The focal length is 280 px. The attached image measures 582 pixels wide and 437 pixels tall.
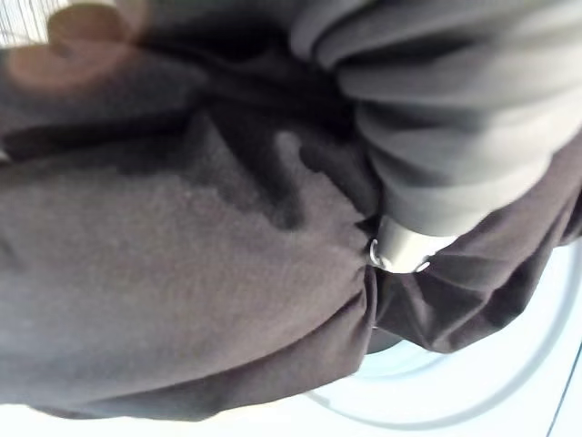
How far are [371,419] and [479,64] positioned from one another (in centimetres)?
38.4

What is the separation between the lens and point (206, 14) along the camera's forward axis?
2.67 inches

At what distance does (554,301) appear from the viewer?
196 millimetres

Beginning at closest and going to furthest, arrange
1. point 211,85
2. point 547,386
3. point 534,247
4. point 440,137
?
point 440,137, point 211,85, point 534,247, point 547,386

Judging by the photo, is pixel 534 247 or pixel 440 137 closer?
pixel 440 137

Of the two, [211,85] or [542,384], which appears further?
[542,384]

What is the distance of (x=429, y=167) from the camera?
68 mm

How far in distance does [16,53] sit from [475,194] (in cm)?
12.7

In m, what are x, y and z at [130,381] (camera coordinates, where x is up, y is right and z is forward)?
(-0.050, -0.058, 0.098)

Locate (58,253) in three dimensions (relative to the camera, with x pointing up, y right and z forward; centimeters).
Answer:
(-0.5, -6.1, 7.3)

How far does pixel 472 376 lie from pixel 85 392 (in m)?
0.28

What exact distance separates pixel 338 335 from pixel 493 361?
19.5 centimetres

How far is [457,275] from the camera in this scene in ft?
0.37

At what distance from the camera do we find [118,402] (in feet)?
0.34

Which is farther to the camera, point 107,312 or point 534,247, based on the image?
point 534,247

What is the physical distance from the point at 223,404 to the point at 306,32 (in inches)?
4.57

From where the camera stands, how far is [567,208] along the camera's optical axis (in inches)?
4.59

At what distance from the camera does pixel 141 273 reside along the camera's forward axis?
3.64 inches

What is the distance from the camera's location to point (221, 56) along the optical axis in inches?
2.99

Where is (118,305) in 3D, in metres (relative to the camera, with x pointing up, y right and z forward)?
(-0.023, -0.059, 0.093)

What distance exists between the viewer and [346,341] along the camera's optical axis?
0.388 feet

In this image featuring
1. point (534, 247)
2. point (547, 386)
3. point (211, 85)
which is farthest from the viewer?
point (547, 386)

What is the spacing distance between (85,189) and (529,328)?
0.900ft
